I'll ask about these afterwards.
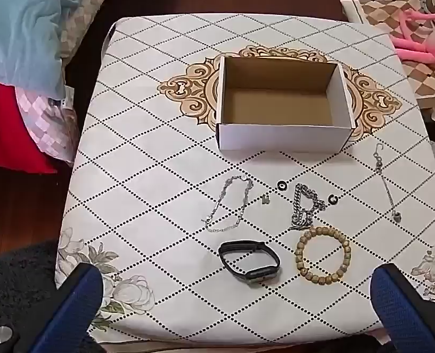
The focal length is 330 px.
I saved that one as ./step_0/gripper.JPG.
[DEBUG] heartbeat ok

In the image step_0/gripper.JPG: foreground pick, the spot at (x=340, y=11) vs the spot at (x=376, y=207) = spot at (x=376, y=207)
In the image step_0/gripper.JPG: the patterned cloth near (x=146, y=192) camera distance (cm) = 44.3
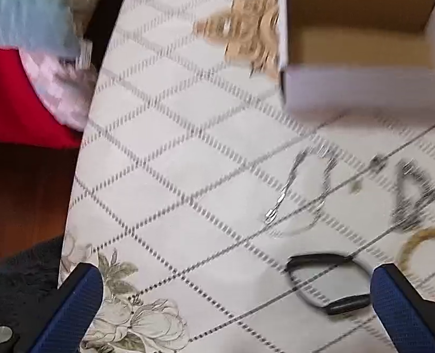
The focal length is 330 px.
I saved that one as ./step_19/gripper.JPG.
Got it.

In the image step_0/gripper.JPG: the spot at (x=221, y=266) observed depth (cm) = 40.0
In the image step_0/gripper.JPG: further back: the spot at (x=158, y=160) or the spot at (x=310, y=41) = spot at (x=310, y=41)
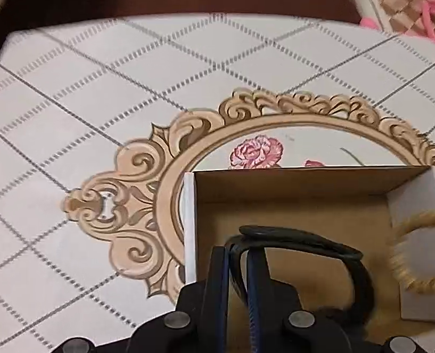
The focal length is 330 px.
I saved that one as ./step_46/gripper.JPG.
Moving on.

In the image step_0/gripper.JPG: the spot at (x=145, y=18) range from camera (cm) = 59.9
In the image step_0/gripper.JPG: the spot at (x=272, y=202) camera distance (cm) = 43.3
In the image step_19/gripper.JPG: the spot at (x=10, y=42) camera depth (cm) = 37.6
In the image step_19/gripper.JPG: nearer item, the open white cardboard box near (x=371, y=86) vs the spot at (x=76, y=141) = open white cardboard box near (x=371, y=86)
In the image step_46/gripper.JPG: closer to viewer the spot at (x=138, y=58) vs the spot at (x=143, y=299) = spot at (x=143, y=299)
